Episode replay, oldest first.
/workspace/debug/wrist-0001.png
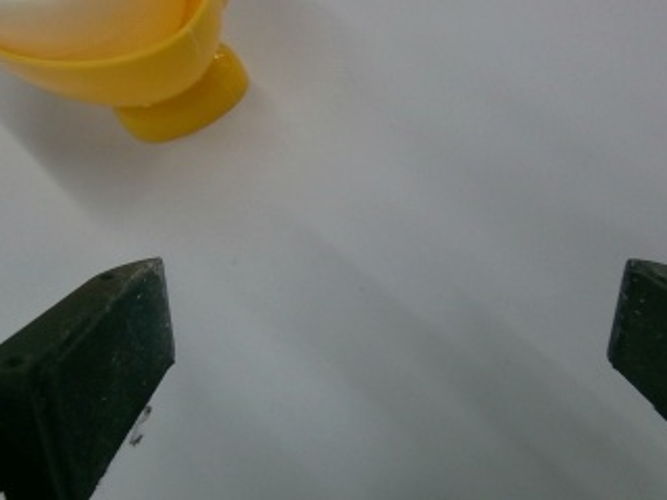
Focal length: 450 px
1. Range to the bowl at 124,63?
Depth: 0.119 metres.
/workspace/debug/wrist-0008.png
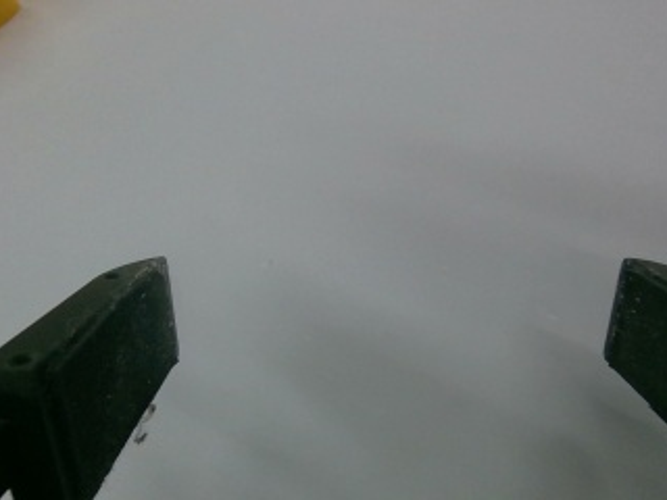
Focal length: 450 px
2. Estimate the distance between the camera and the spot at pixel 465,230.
About 0.127 metres from the camera.
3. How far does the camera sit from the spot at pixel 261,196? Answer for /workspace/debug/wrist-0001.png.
About 0.158 metres from the camera.
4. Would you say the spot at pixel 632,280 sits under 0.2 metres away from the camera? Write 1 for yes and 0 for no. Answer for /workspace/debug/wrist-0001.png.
1
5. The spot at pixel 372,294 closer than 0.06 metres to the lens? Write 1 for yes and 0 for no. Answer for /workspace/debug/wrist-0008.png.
0
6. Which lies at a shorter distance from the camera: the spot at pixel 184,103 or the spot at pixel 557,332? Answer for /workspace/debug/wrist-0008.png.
Looks like the spot at pixel 557,332.
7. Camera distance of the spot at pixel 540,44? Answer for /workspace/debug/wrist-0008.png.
Maybe 0.159 metres.
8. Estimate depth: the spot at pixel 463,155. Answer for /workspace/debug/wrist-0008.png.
Looks like 0.141 metres.
